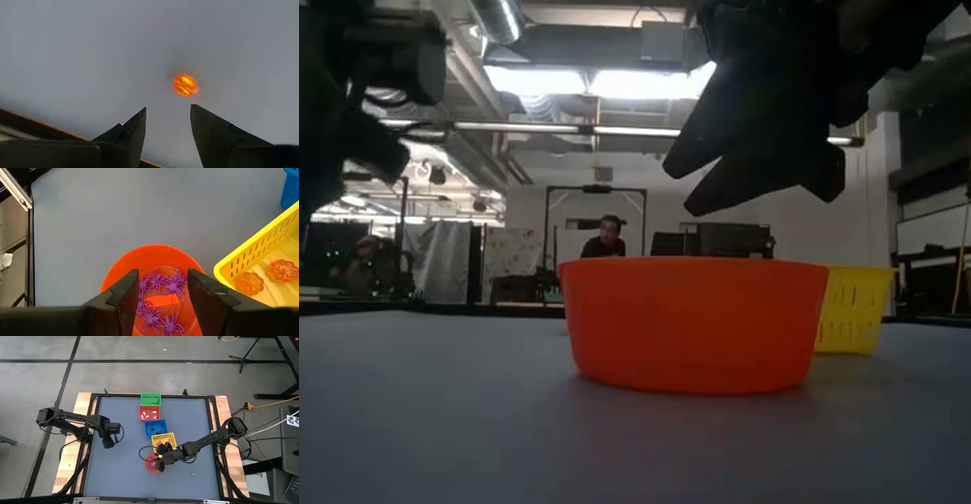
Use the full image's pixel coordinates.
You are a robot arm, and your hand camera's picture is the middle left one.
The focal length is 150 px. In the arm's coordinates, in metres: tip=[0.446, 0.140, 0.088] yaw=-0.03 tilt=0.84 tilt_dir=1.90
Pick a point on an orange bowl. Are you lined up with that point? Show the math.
Orange bowl: at (122, 269)
Where the gripper would land if it went straight down: (182, 294)
Error right in the picture ≈ -0.065 m
Error up in the picture ≈ 0.029 m
Picture right, in the arm's axes = (cos(yaw), sin(yaw)) = (cos(-0.03), sin(-0.03)) = (1.000, -0.030)
Picture up, in the arm's axes = (-sin(yaw), cos(yaw)) = (0.030, 1.000)
Move = error right * picture right + error up * picture up = -0.065 * (1.000, -0.030) + 0.029 * (0.030, 1.000) = (-0.064, 0.031) m
Target = tip + move = (0.446, 0.140) + (-0.064, 0.031) = (0.382, 0.171) m
Length of the move = sqrt((-0.064)^2 + 0.031^2) = 0.071 m
Lined up (within 0.02 m)? 0.071 >= 0.02, so no
